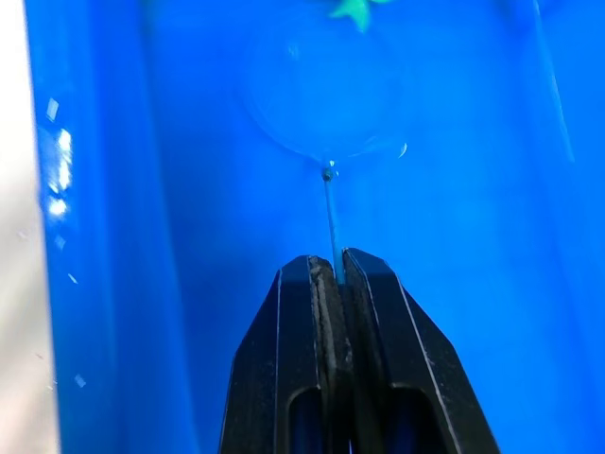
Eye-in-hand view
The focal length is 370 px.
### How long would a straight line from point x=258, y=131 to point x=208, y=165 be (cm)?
Just about 2.2 cm.

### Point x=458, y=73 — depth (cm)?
Estimated at 16.1 cm.

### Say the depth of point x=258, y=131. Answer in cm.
Its depth is about 13.9 cm.

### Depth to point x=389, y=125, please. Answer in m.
Close to 0.151 m.

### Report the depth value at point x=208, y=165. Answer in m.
Its depth is about 0.135 m.

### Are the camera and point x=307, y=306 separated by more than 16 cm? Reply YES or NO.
NO

